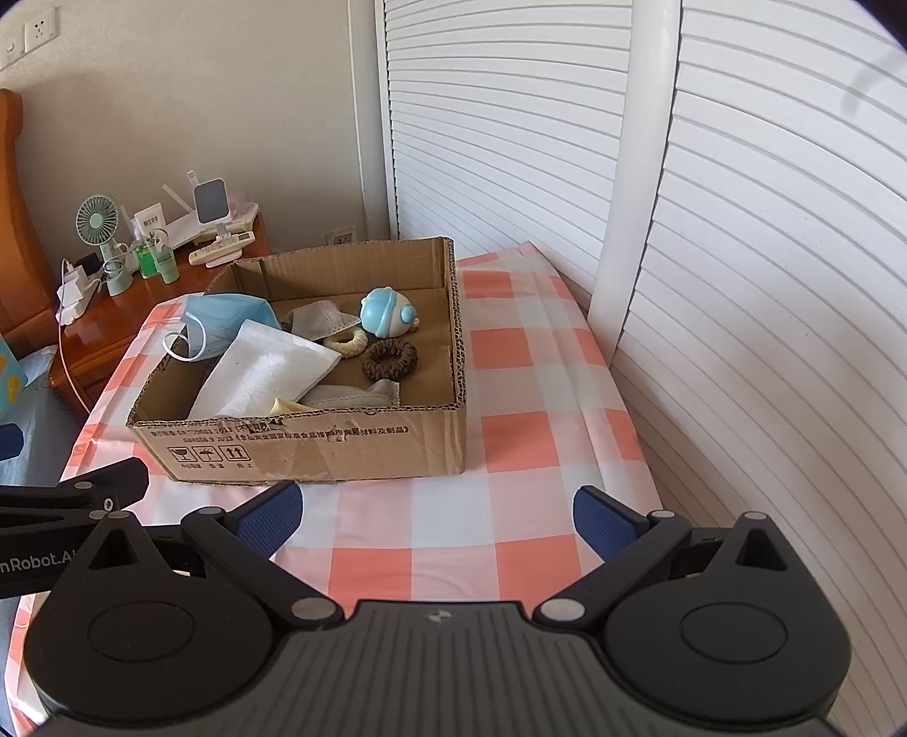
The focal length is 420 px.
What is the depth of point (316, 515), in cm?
29.5
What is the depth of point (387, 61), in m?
0.74
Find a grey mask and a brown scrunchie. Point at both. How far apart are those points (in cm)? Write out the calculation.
Grey mask: at (323, 318), depth ≈ 38.8 cm
Brown scrunchie: at (390, 359), depth ≈ 37.4 cm
Difference across the image ≈ 7.8 cm
Depth difference = 38.8 − 37.4 = 1.4 cm
Total distance = √(difference across the image² + depth difference²) = √(7.8² + 1.4²) = 7.9 cm
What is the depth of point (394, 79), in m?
0.75
